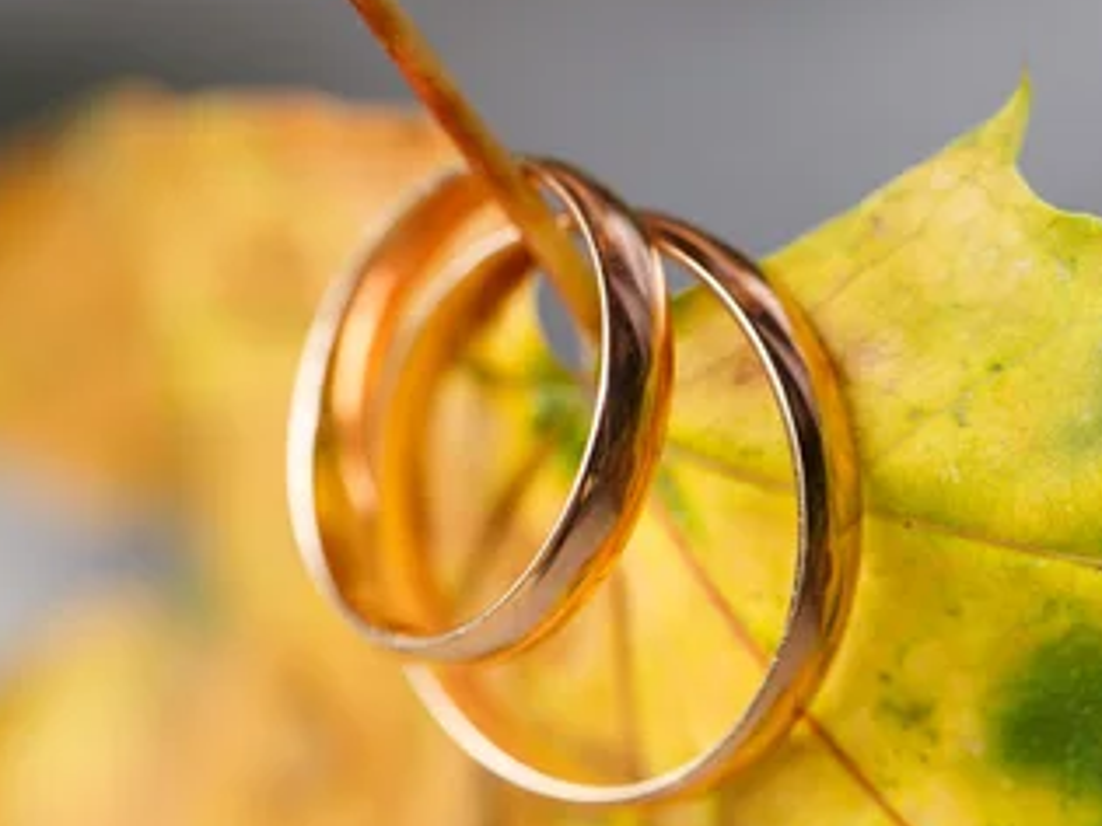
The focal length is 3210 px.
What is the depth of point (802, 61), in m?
0.133
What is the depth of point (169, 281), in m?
0.159
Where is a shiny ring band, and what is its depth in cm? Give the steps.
Location: (813, 558)
Edge pixels: (652, 803), (785, 299)
Size in the image = √((785 - 652)² + (803 - 299)²) = 521 px
Actual size ≈ 1.8 cm
Depth = focal length · actual size / size in the image = 3210 · 1.8 / 521 = 11.1 cm
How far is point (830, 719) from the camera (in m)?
0.113
